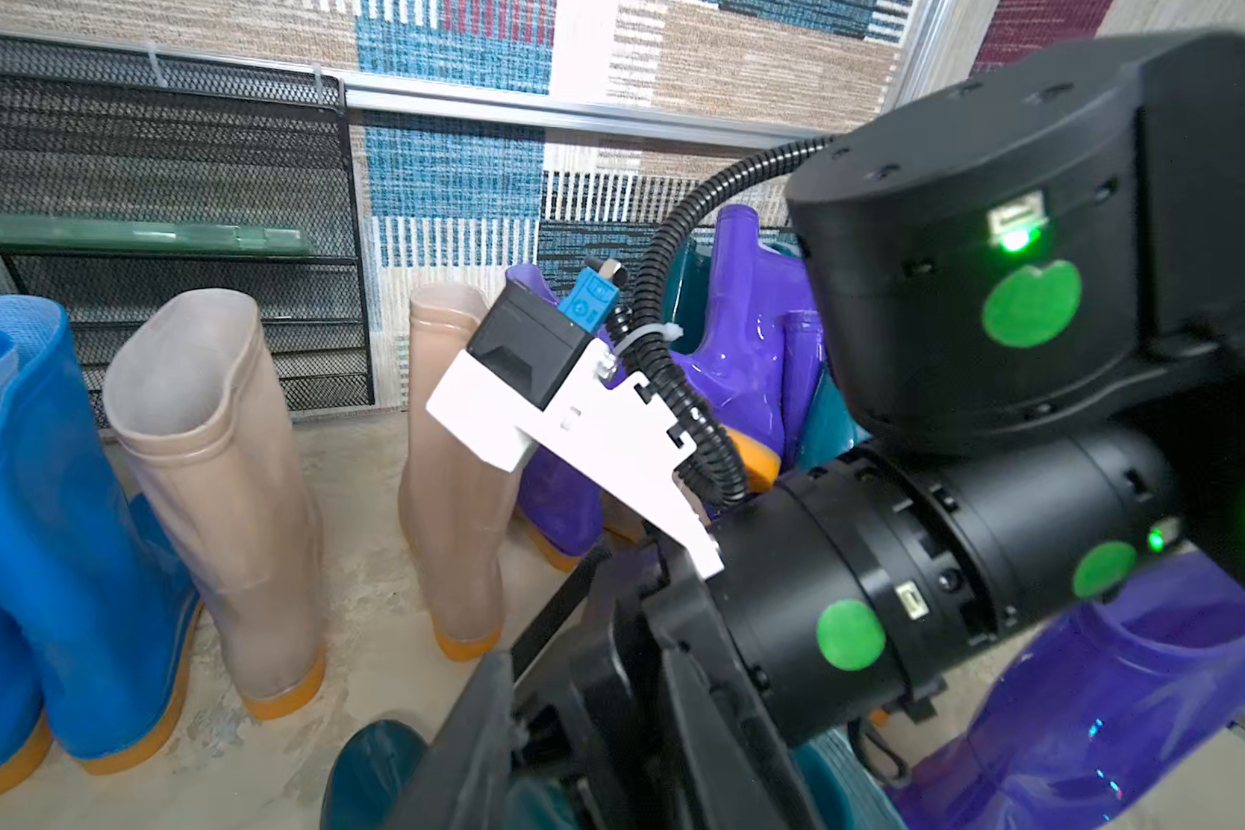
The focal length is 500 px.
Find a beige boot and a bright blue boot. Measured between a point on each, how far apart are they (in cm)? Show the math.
Beige boot: at (248, 487), depth: about 27.1 cm
Bright blue boot: at (4, 471), depth: about 21.7 cm
Offset in the image plane: about 7.1 cm
Depth offset = 27.1 - 21.7 = 5.4 cm
Distance = sqrt(offset in the image plane^2 + depth offset^2) = sqrt(7.1^2 + 5.4^2) = 8.9 cm
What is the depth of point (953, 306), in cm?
9.3
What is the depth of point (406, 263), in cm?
65.3
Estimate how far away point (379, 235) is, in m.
0.625
